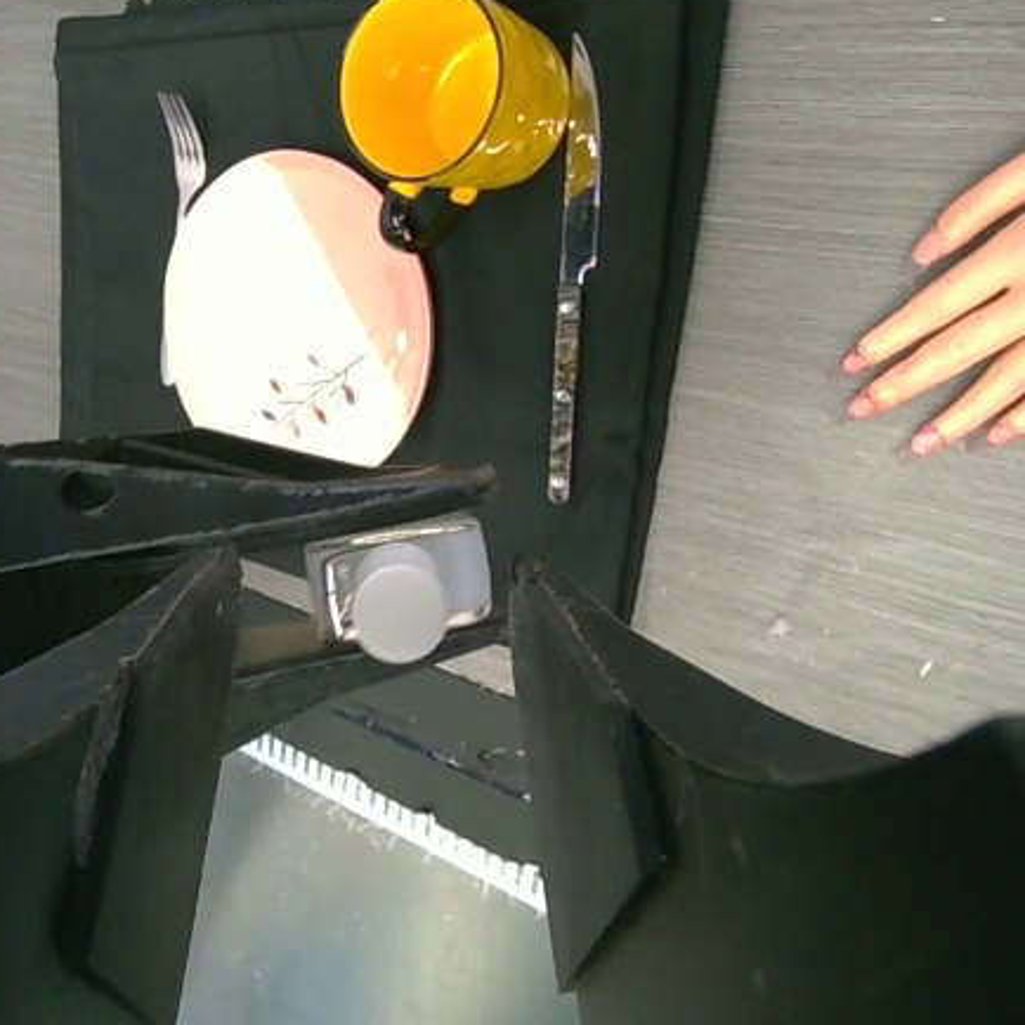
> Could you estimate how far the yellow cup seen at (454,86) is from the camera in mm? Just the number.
484
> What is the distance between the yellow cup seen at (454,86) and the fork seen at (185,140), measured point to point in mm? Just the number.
206
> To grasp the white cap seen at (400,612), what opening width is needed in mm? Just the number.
17
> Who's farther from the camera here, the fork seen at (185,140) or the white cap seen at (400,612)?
fork
